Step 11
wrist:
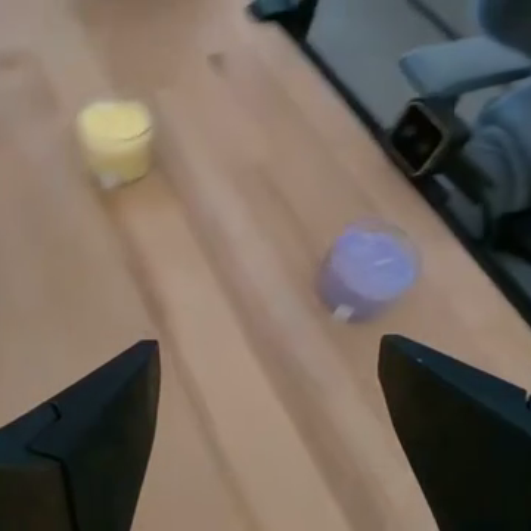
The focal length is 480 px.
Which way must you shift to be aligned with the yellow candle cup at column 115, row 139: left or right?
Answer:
Left.
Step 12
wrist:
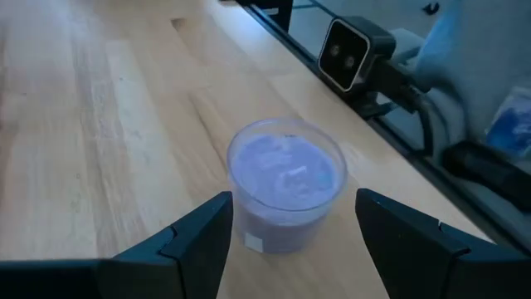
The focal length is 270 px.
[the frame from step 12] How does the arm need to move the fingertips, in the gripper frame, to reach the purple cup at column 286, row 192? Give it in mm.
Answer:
Left: 2 mm; up: 0 mm; forward: 5 mm.
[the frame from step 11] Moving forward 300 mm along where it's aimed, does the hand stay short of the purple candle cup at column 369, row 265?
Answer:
No.
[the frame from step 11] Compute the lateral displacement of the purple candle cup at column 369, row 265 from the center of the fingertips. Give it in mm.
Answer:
Right: 76 mm.
